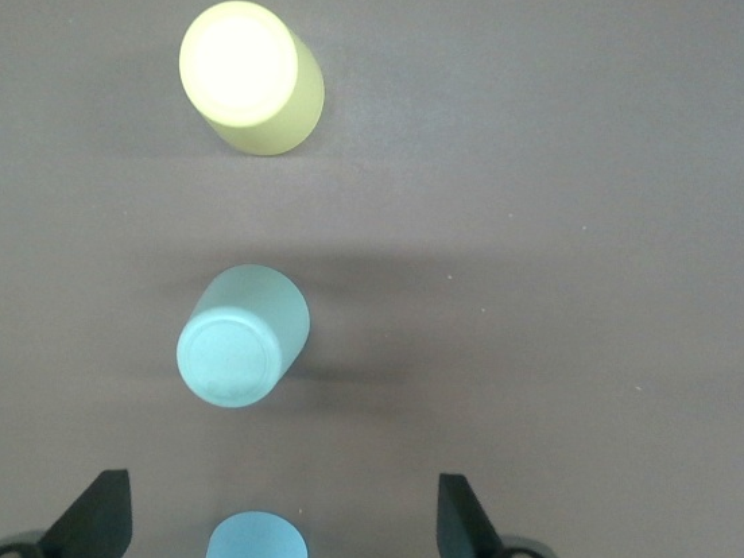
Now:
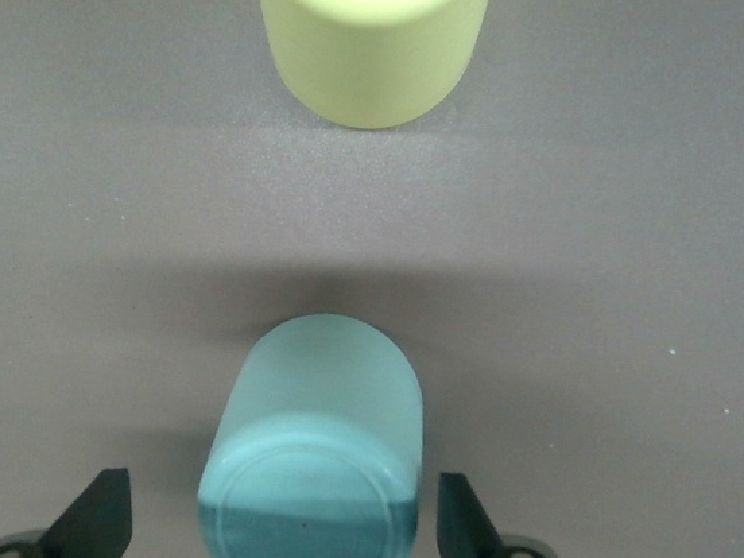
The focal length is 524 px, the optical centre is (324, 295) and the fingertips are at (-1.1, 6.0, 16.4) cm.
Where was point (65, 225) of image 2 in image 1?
[90, 219]
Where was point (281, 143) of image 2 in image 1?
[216, 165]
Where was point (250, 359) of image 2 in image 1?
[206, 292]
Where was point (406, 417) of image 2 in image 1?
[293, 320]
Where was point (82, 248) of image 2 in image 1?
[101, 233]
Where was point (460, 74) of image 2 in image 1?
[313, 124]
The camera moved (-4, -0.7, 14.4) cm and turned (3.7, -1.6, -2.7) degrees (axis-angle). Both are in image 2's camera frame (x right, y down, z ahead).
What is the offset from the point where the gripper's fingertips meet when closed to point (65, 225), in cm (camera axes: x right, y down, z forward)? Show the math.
Match in image 1: (90, 219)
Lens distortion: small
With the camera's turn undone = (90, 219) rotated by (-3.7, 1.6, 2.7) degrees = (112, 244)
Disparity in x = 112 - 65 = 47 px
Pixels from centre = 112 - 324 = -212 px
Depth = (focal length * move right - pixels from centre * move ahead) / disparity = (524 * (-4) - (-212) * 14.4) / 47 = (-2096 - (-3052.8)) / 47 = 956.8 / 47 = 20.4 cm
Right of the camera = (x - centre x) * depth / focal length = (65 - 324) * 20.4 / 524 = -10.1 cm
Down from the camera = (y - centre y) * depth / focal length = (225 - 295) * 20.4 / 524 = -2.7 cm
From the fingertips = (right, down, depth) - fingertips = (-10.1, -2.7, 20.4) - (-1.1, 6.0, 16.4) = (-9.0, -8.7, 4.0) cm
Would closing now pinch that exact spot? no
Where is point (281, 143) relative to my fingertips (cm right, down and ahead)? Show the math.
Match in image 1: (216, 165)
Lens distortion: small
With the camera's turn undone = (216, 165) rotated by (-3.7, 1.6, 2.7) degrees = (238, 196)
Disparity in y = 196 - 143 = 53 px
Pixels from centre = 196 - 295 = -99 px
Depth = (focal length * move down - pixels from centre * move ahead) / disparity = (524 * (-0.7) - (-99) * 14.4) / 53 = (-366.8 - (-1425.6)) / 53 = 1058.8 / 53 = 20.0 cm
Right of the camera = (x - centre x) * depth / focal length = (281 - 324) * 20.0 / 524 = -1.6 cm
Down from the camera = (y - centre y) * depth / focal length = (143 - 295) * 20.0 / 524 = -5.8 cm
From the fingertips = (right, down, depth) - fingertips = (-1.6, -5.8, 20.0) - (-1.1, 6.0, 16.4) = (-0.5, -11.8, 3.6) cm
Would closing now pinch that exact spot? no
